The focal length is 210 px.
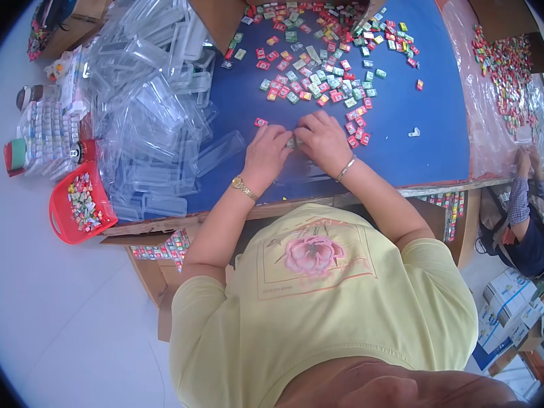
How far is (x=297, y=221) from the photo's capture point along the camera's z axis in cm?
37.6

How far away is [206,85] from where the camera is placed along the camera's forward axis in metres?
0.394

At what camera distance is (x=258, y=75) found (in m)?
0.392

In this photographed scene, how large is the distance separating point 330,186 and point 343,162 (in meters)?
0.109

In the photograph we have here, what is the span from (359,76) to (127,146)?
0.593m

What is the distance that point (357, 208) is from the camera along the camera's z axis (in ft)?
1.479

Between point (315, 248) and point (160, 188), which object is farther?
point (160, 188)

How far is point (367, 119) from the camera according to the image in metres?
0.407

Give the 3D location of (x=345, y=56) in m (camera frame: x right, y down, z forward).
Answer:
(0.161, -0.330, 0.363)

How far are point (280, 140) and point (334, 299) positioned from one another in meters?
0.288

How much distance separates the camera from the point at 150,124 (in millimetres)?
399

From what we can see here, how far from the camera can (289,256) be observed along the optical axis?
26.9cm

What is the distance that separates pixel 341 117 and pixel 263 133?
177 mm

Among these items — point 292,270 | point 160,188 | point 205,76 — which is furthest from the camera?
point 160,188

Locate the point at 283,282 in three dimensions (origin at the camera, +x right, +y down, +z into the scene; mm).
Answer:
(14, 93, 239)

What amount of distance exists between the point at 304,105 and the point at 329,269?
33.8cm

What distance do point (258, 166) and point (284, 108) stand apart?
0.148 meters

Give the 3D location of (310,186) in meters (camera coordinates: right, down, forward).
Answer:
(0.086, -0.039, 0.463)

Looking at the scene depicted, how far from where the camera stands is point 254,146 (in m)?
0.388

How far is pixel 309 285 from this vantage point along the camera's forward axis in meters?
0.228

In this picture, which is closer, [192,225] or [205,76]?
[205,76]

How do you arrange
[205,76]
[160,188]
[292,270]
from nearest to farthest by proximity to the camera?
1. [292,270]
2. [205,76]
3. [160,188]

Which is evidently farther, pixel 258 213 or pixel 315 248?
pixel 258 213
